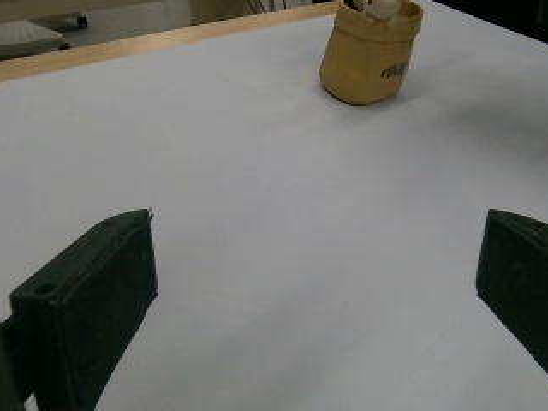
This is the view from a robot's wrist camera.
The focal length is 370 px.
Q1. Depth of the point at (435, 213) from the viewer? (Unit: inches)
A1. The camera sees the point at (435, 213) at a depth of 10 inches.

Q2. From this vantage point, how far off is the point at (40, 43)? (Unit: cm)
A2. The point at (40, 43) has a depth from the camera of 155 centimetres.

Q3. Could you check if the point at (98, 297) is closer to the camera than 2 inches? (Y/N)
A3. N

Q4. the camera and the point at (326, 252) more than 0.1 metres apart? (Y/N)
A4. Y

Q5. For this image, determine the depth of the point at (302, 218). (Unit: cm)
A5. The distance between the lens and the point at (302, 218) is 24 centimetres.

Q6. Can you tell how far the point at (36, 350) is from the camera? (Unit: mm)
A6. The range from the camera to the point at (36, 350) is 61 millimetres.

